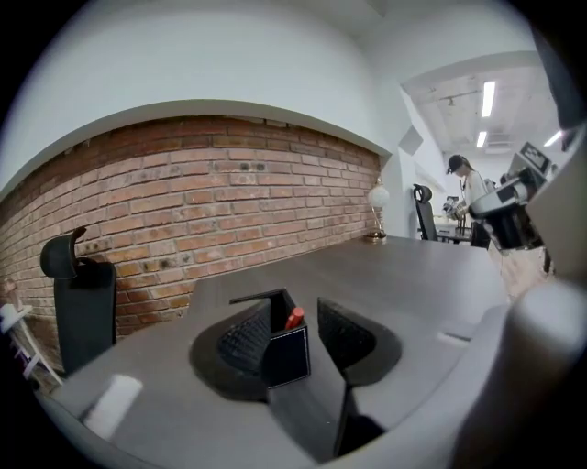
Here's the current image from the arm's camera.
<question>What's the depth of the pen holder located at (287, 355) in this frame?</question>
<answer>128 mm</answer>
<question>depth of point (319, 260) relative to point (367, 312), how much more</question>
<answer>346 mm</answer>
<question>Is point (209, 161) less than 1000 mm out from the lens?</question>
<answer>Yes</answer>
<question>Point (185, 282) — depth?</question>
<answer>460 mm</answer>
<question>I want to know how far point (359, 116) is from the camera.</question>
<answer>687 mm</answer>
